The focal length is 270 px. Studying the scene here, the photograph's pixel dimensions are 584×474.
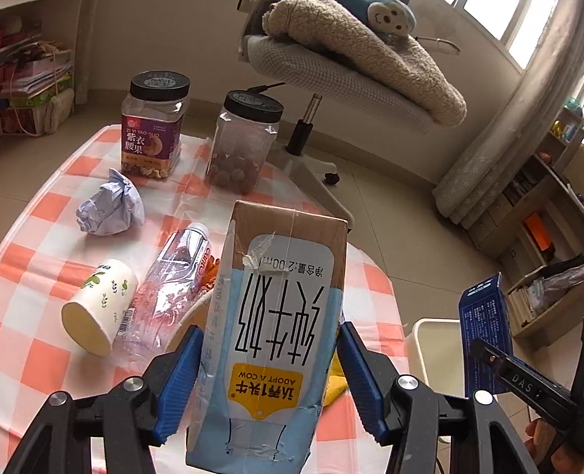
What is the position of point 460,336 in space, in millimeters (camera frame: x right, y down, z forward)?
(363, 199, 476)

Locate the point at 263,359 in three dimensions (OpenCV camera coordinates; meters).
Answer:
(-0.010, 0.046, 0.094)

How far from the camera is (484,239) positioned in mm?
1358

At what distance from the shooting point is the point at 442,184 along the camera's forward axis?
1.371 meters

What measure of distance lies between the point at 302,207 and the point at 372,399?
431 millimetres

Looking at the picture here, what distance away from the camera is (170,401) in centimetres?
6.8

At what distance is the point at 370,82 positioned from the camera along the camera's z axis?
478mm

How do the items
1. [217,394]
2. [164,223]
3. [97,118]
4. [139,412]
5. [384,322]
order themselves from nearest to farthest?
1. [139,412]
2. [217,394]
3. [164,223]
4. [384,322]
5. [97,118]

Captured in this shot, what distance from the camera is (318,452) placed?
224 mm

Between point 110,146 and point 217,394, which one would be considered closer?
point 217,394

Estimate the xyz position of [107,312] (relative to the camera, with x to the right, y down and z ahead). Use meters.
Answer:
(-0.158, 0.062, 0.191)

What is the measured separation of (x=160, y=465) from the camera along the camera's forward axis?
0.162 metres

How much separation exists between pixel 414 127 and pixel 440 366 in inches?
21.74

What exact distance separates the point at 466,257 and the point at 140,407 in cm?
156.3

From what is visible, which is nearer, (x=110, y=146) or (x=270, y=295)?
(x=270, y=295)

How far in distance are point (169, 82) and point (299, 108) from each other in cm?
99.3

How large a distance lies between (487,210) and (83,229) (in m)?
1.804

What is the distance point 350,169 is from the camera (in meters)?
1.331

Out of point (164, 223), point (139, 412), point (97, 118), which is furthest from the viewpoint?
point (97, 118)

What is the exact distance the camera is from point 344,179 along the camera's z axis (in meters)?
1.229

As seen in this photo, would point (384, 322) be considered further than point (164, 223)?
Yes

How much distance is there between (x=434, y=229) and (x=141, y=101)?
1.368m

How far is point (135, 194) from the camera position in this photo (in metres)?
0.307
